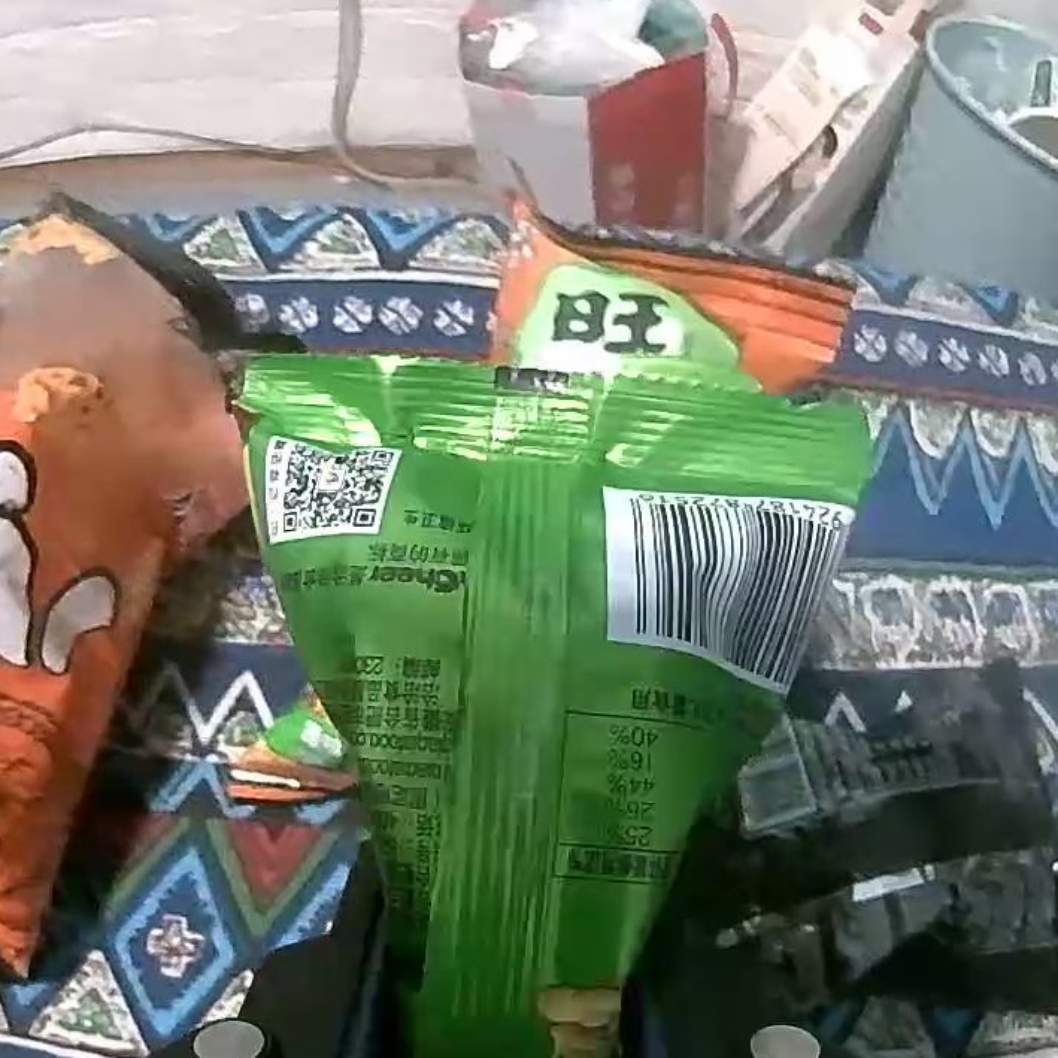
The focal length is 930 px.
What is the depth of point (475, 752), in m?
0.089
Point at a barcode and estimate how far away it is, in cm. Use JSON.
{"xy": [717, 578], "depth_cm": 8.9}
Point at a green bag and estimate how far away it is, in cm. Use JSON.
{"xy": [551, 591], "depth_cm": 8.9}
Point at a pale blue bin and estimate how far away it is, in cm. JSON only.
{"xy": [975, 208], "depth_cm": 56.3}
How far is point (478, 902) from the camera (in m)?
0.089
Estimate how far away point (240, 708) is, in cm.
21.2
